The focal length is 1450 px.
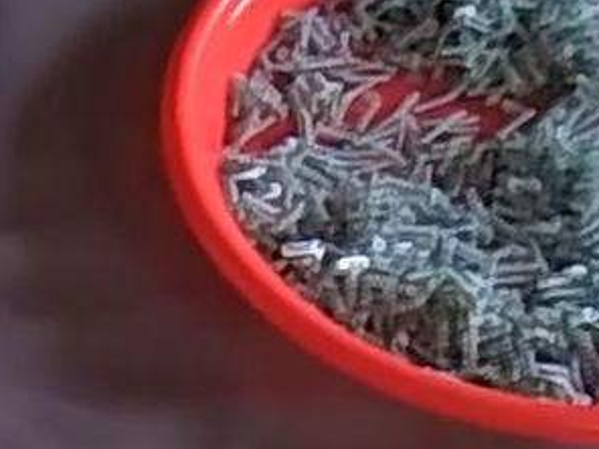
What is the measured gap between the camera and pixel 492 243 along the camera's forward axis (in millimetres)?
432

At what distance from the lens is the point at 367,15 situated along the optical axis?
20.02 inches

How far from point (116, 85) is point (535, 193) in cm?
14.6

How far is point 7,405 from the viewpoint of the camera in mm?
405

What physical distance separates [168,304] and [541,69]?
5.98 inches

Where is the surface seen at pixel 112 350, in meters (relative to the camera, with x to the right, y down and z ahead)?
(-0.054, 0.037, 0.416)

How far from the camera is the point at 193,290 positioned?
16.80 inches

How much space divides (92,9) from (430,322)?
0.616 feet

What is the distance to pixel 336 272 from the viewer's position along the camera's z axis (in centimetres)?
42.2

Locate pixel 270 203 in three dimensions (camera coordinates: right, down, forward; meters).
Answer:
(-0.009, -0.006, 0.442)

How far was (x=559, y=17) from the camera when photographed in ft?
1.623

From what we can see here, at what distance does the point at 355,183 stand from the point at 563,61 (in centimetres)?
8.7

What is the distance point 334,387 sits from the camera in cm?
40.4

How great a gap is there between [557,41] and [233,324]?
15.5 cm

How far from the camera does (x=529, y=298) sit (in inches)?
16.37

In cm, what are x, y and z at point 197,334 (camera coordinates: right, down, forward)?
(-3.0, 3.2, 41.8)

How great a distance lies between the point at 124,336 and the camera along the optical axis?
41.9cm
